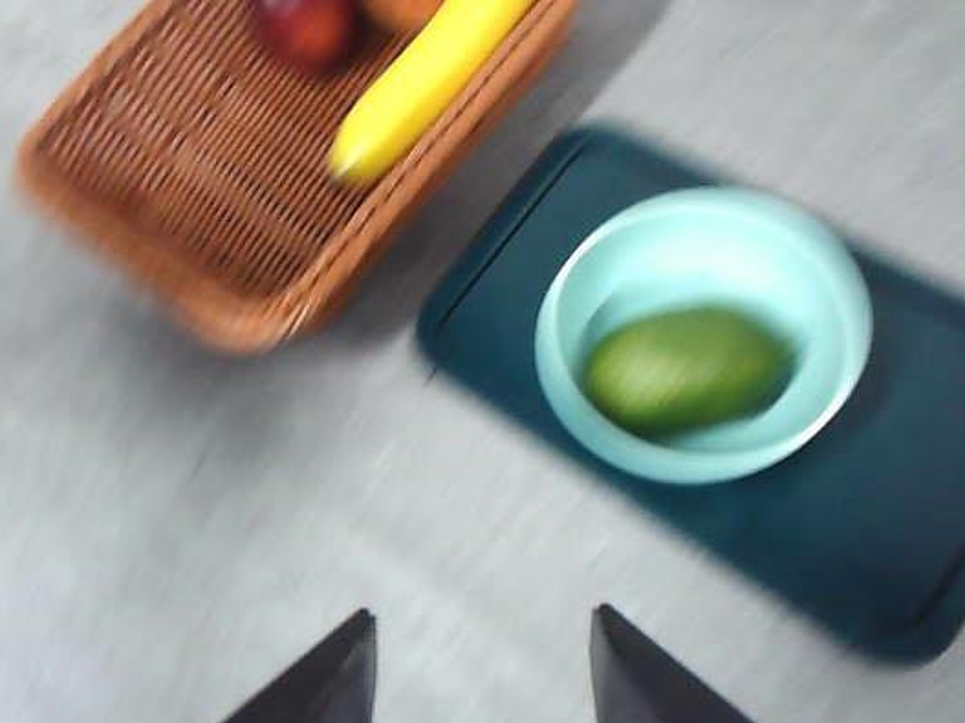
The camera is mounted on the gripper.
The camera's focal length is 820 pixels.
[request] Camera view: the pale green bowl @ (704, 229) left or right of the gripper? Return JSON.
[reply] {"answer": "right"}
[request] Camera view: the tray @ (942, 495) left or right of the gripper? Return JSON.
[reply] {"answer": "right"}
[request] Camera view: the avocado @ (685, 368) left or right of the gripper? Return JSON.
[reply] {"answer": "right"}
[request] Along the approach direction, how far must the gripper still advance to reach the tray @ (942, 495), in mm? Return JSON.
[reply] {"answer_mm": 202}
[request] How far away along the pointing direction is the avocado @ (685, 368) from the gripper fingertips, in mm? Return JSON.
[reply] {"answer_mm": 203}
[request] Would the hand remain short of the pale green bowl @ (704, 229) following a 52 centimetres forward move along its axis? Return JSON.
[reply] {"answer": false}
